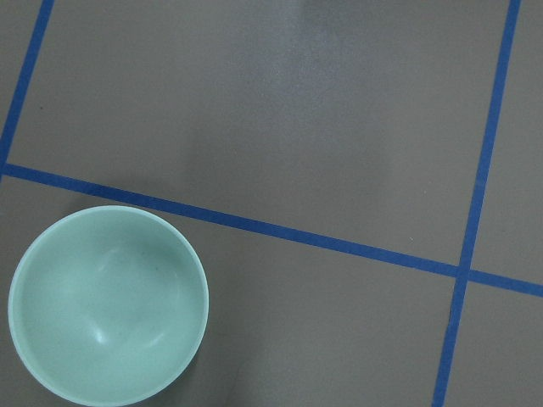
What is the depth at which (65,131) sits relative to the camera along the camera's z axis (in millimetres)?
328

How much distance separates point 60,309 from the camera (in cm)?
29.4

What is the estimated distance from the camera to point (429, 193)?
1.102 feet

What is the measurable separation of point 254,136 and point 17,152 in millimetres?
198

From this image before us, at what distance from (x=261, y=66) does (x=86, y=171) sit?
0.173 meters

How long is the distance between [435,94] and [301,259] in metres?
0.185

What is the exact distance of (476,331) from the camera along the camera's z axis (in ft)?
1.083

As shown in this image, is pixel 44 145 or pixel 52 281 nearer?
pixel 52 281

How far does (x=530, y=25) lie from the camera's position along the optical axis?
0.348 m

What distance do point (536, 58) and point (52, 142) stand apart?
0.427 metres

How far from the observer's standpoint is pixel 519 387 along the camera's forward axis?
0.329m

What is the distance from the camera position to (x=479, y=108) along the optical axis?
1.122 ft

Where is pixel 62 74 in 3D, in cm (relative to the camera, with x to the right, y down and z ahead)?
(-17.7, -10.9, 33.1)

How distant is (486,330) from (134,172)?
0.325m

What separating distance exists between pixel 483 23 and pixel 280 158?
0.219m

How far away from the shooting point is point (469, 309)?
1.086 ft

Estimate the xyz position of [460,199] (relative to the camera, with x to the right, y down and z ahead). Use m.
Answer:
(0.162, -0.002, 0.336)

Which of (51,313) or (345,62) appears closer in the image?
(51,313)

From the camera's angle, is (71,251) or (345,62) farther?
(345,62)

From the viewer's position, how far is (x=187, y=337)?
0.935ft

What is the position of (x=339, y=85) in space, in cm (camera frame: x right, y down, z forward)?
(5.9, -10.1, 33.9)
